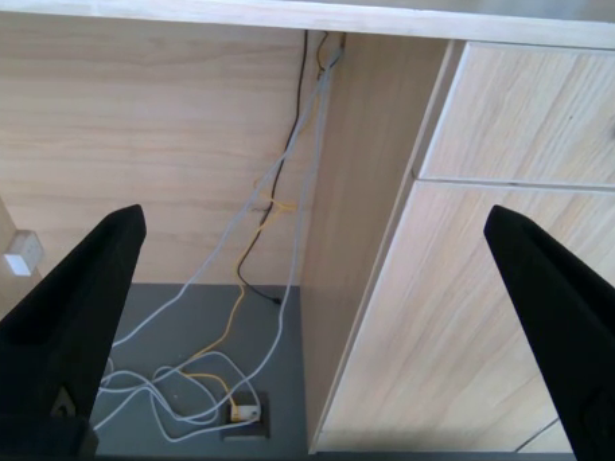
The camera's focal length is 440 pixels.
Report the depth value at the spot at x=302, y=381. Answer in cm. Return JSON.
Answer: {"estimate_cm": 117.3}
Tell me the distance from the viewpoint to the spot at x=19, y=222. Answer in cm. Return JSON.
Answer: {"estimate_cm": 113.4}
What distance is the spot at x=513, y=50 from the camera at, in cm? Return JSON.
Answer: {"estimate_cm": 30.2}
Can you tell if the spot at x=261, y=15 is closer to the camera than the spot at x=42, y=20? Return JSON.
Answer: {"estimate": true}
Is the spot at x=419, y=67 in front of the spot at x=451, y=340, as seen from the camera? Return JSON.
Answer: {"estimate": true}
Tell me the distance between the spot at x=513, y=50 and the spot at x=19, y=222. Answer in cm. Return JSON.
Answer: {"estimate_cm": 121.9}
How far is the spot at x=419, y=67 from the spot at x=302, y=381, in cm? Return JSON.
Answer: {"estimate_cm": 94.2}
